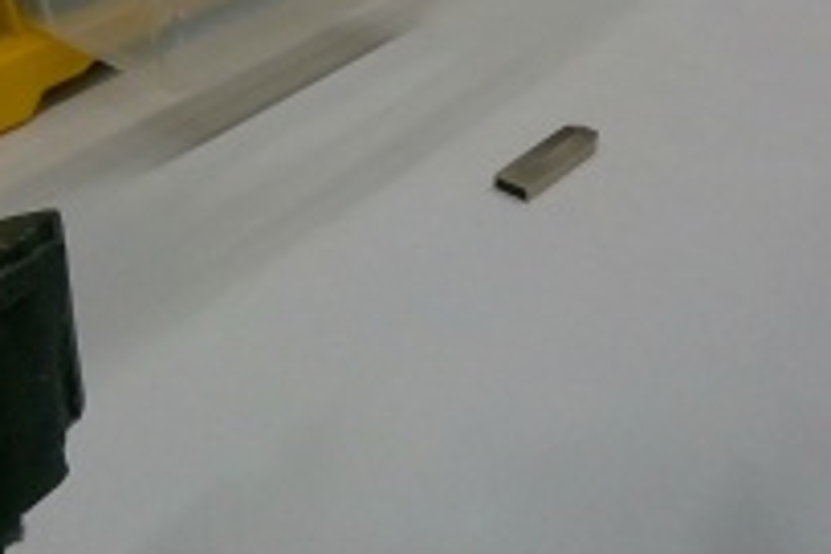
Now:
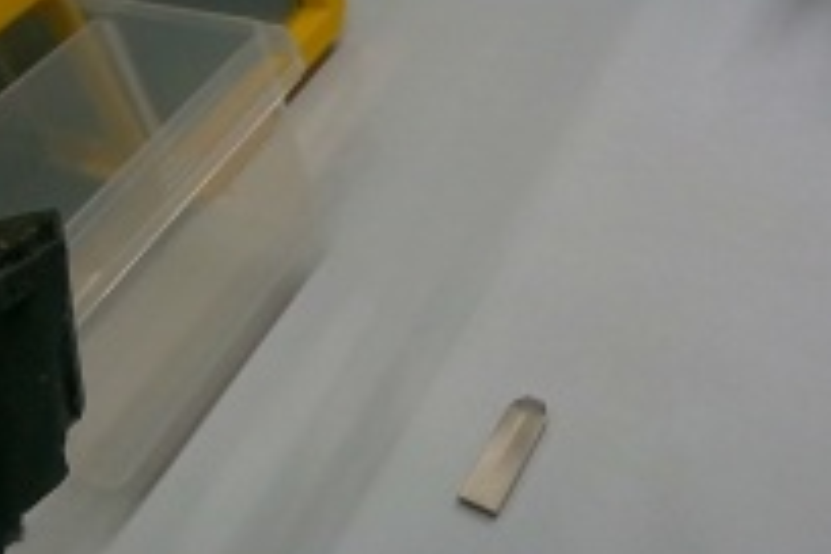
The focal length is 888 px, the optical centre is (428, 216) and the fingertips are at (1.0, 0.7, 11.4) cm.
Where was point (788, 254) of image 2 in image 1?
out of view
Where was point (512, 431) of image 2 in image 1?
[561, 146]
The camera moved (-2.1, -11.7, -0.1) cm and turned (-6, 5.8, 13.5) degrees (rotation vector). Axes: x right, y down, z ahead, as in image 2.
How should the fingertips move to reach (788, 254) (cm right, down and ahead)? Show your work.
Match in image 1: out of view, so can't triangulate
Estimated depth ~ 29.5 cm
Right of the camera = (x - centre x) * depth / focal length = (788 - 428) * 29.5 / 888 = 12.0 cm
Down from the camera = (y - centre y) * depth / focal length = (254 - 216) * 29.5 / 888 = 1.3 cm
From the fingertips = (right, down, depth) - fingertips = (12.0, 1.3, 29.5) - (1.0, 0.7, 11.4) = (11.0, 0.6, 18.1) cm
Is that point where the fingertips would close? no
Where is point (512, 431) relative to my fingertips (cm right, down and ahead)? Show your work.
Match in image 1: (561, 146)
Lens distortion: small
Without the rotation = (561, 146) rotated by (6, -5.8, -13.5) degrees = (441, 34)
Parallax in y = 34 - 431 = -397 px
Pixels from centre = 34 - 216 = -182 px
Depth = (focal length * move down - pixels from centre * move ahead) / parallax = (888 * (-11.7) - (-182) * (-0.1)) / (-397) = (-10389.6 - 18.2) / (-397) = -10407.8 / (-397) = 26.2 cm
Right of the camera = (x - centre x) * depth / focal length = (512 - 428) * 26.2 / 888 = 2.5 cm
Down from the camera = (y - centre y) * depth / focal length = (431 - 216) * 26.2 / 888 = 6.3 cm
From the fingertips = (right, down, depth) - fingertips = (2.5, 6.3, 26.2) - (1.0, 0.7, 11.4) = (1.5, 5.6, 14.8) cm
Is that point where the fingertips would close? no
